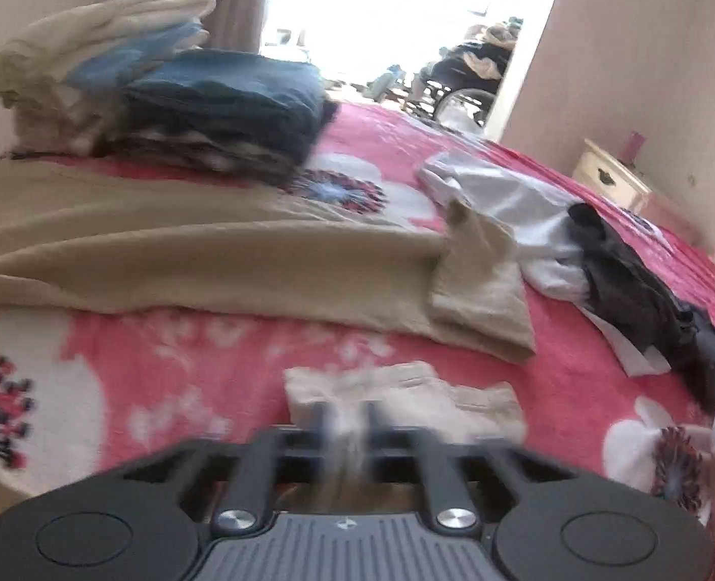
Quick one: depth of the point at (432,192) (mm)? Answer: Roughly 493 millimetres.
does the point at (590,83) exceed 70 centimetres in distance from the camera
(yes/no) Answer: Yes
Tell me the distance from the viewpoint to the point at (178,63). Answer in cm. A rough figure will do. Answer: 42 centimetres from the camera.
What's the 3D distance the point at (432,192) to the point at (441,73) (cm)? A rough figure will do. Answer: I'd say 182 centimetres.
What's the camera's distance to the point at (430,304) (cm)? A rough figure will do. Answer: That's 30 centimetres.
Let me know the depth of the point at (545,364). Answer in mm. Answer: Somewhere near 290 millimetres.
